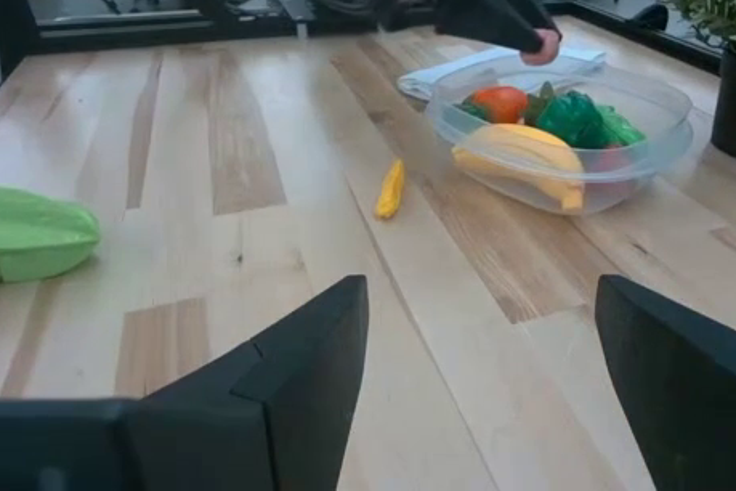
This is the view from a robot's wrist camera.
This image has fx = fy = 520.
> If you were aiming the camera, would you swing it left or right to put the banana dead centre?
Options: right | left
right
> When packing items in order from the camera's right side to its left side, would the gripper be packed after the banana?
Options: yes | no
yes
